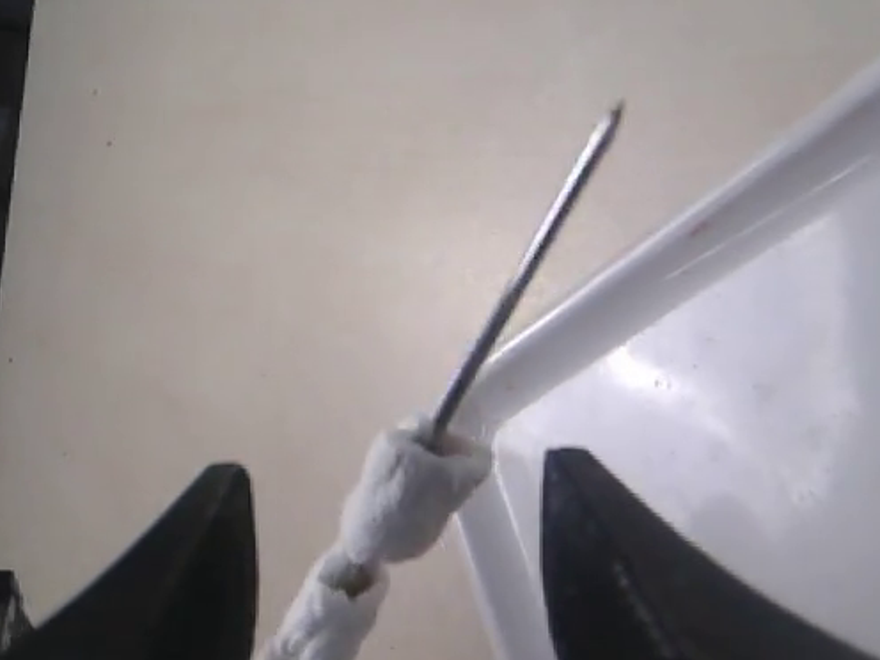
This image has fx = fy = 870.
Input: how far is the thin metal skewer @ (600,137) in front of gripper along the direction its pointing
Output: roughly 16.1cm
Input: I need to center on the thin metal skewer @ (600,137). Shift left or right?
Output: right
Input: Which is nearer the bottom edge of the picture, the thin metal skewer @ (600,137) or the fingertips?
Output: the fingertips
